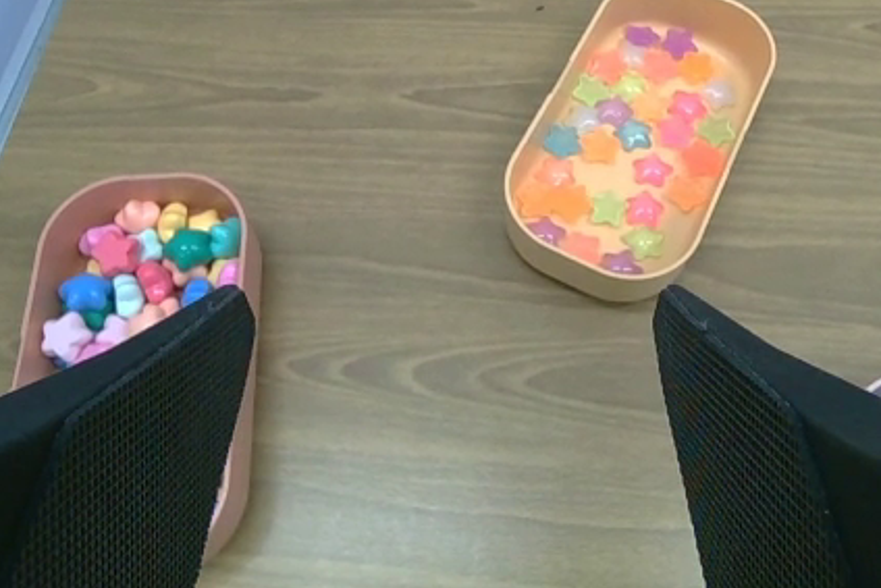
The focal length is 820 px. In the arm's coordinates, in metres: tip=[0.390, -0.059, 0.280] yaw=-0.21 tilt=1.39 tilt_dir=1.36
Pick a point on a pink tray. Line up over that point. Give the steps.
Pink tray: pixel (88, 208)
Spot straight below the gripper: (463, 521)
Gap right in the image ≈ -0.192 m
Gap up in the image ≈ 0.143 m
Image right, in the arm's axes = (cos(yaw), sin(yaw)) = (cos(-0.21), sin(-0.21)) = (0.978, -0.208)
Image up, in the arm's axes = (-sin(yaw), cos(yaw)) = (0.208, 0.978)
Move = gap right · image right + gap up · image up = -0.192 · (0.978, -0.208) + 0.143 · (0.208, 0.978) = (-0.158, 0.180) m
New position = tip + move = (0.390, -0.059) + (-0.158, 0.180) = (0.232, 0.121) m
Distance to move = √((-0.158)² + 0.180²) = 0.240 m
Lined up already (within 0.02 m)? 0.240 ≥ 0.02, so no
